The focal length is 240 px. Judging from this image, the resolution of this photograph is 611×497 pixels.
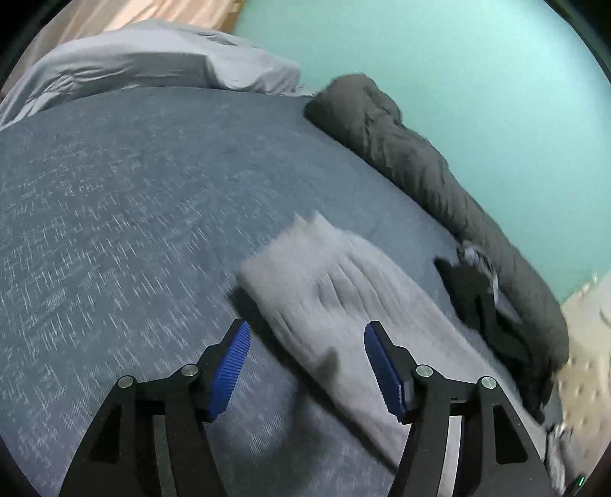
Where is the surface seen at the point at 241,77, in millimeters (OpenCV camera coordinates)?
(-209, -591, 569)

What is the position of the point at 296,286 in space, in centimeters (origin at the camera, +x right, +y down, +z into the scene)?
(-0.7, 1.7, 15.5)

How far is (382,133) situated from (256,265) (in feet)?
2.14

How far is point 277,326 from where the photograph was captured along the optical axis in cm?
14.6

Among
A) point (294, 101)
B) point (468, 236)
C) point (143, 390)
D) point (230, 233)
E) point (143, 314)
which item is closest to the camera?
point (143, 390)

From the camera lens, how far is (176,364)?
116 mm

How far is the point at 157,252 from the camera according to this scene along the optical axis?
0.498 ft

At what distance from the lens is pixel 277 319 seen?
5.72 inches

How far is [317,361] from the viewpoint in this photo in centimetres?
14.4

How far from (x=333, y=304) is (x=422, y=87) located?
1102mm

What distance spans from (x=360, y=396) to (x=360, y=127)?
2.255 feet

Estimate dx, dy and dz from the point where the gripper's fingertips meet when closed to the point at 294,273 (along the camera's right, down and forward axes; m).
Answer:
(-0.008, -0.026, 0.029)

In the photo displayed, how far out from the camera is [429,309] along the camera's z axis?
0.23 meters

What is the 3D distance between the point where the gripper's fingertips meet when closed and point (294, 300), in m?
0.02

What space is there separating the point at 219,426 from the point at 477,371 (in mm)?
285

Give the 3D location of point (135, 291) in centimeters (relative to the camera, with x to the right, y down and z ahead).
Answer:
(-11.3, 2.0, 12.5)

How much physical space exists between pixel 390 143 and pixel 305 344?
2.173 feet

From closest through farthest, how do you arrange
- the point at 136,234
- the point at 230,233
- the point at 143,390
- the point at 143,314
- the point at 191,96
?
the point at 143,390 → the point at 143,314 → the point at 136,234 → the point at 230,233 → the point at 191,96

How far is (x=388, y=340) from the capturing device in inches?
3.81

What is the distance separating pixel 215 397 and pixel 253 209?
0.21 m

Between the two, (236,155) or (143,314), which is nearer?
(143,314)

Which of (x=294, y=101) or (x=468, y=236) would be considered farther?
(x=294, y=101)

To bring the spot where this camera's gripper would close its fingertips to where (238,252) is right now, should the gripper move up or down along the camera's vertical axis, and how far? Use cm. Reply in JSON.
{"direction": "up", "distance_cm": 4.2}

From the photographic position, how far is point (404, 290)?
0.22 m

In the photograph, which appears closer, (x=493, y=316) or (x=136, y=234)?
(x=136, y=234)

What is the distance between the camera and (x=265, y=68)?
639 millimetres

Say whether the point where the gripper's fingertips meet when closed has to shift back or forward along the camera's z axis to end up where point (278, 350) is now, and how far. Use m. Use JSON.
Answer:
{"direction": "forward", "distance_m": 0.031}
